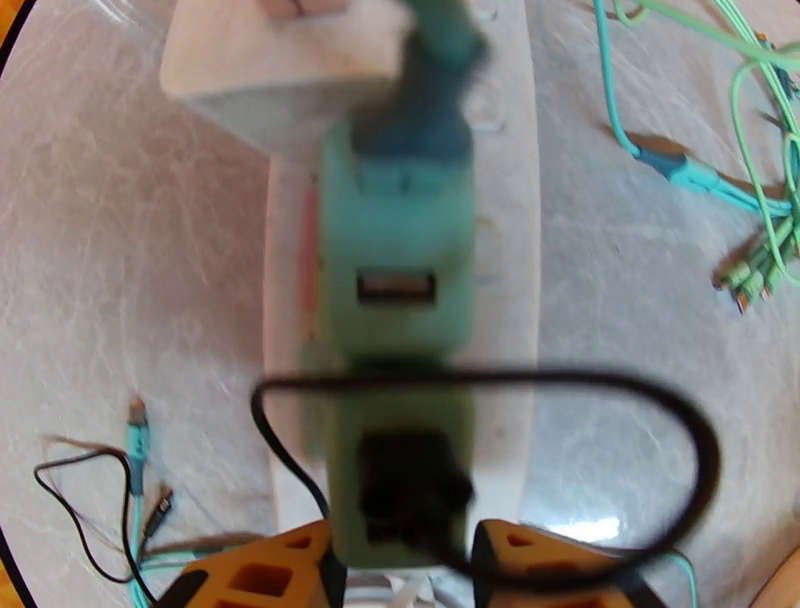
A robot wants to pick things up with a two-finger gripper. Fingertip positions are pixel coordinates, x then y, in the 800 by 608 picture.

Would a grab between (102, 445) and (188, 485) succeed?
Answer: Yes

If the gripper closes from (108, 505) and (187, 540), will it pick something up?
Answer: No

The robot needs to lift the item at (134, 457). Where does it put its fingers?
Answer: [[116, 453], [170, 478]]

